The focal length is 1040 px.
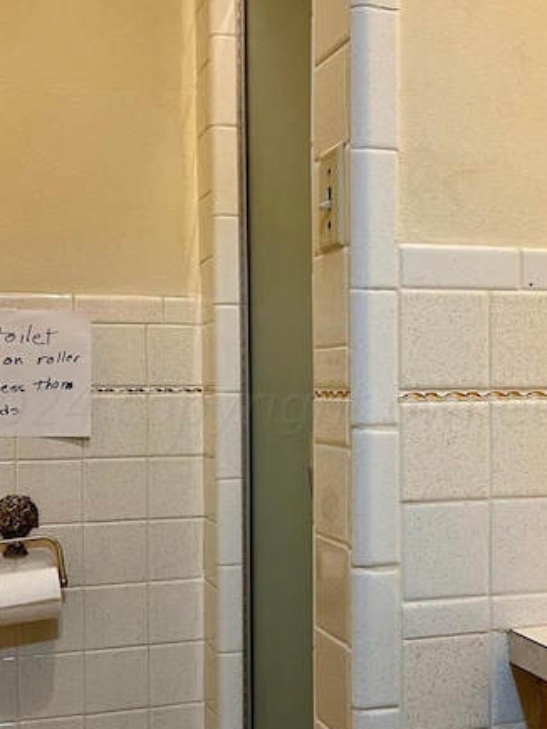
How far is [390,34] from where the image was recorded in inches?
46.4

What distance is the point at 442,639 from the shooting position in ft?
3.89

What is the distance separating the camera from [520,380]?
4.04 ft

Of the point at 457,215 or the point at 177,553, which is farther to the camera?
the point at 177,553

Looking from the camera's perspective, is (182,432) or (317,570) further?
(182,432)

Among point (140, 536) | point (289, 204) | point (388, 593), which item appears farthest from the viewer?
point (140, 536)

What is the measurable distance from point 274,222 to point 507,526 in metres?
0.71

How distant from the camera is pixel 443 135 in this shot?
1.21 metres

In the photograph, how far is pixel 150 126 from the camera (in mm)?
1987

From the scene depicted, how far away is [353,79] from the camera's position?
118 centimetres

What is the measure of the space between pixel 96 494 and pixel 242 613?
347 millimetres

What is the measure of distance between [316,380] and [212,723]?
0.91 meters

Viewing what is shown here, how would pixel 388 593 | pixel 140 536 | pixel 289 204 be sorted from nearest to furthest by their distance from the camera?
pixel 388 593
pixel 289 204
pixel 140 536

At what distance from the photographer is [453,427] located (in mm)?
1200

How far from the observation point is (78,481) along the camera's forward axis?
1921 millimetres

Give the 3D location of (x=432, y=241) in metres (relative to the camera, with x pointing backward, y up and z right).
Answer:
(-1.20, 0.14, 0.18)

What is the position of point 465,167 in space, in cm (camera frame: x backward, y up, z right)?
(-122, 23, 23)

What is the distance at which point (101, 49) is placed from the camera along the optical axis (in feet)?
6.45

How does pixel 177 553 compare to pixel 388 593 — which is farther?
pixel 177 553

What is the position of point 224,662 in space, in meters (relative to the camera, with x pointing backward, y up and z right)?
(-1.86, -0.54, -0.09)

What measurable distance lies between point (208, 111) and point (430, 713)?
1.17m

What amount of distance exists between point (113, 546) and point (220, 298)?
19.8 inches

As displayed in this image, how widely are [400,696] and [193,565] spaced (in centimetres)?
86
